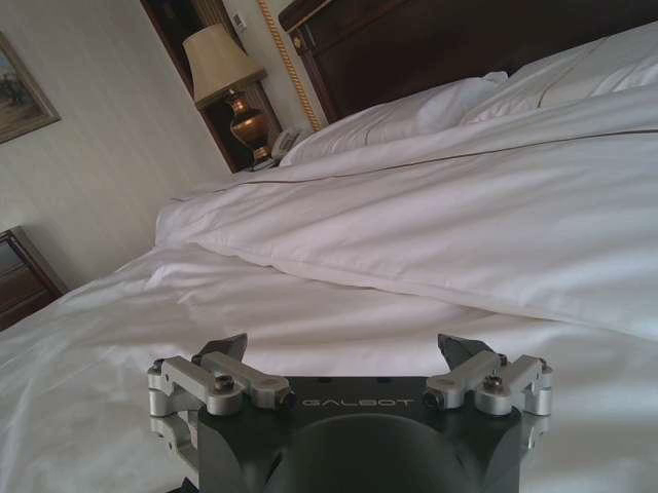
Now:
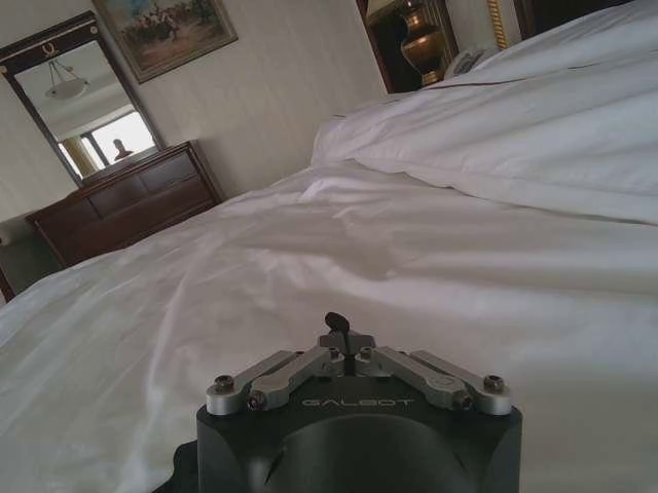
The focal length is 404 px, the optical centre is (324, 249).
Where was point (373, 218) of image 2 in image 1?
[211, 300]
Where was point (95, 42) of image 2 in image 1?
out of view
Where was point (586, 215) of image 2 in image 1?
[348, 284]
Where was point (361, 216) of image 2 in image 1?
[201, 299]
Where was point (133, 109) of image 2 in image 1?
out of view
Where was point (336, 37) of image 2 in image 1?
[169, 116]
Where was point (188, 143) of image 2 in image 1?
[9, 232]
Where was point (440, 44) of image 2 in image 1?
[264, 125]
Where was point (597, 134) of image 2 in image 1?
[342, 232]
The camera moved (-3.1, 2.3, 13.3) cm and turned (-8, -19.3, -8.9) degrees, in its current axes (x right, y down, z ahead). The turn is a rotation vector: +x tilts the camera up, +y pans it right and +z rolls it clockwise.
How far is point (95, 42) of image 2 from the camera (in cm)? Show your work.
Same point in image 1: out of view, so can't triangulate
Estimated depth ≈ 274.5 cm
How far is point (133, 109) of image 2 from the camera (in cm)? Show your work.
Same point in image 1: out of view, so can't triangulate
Estimated depth ≈ 291.3 cm
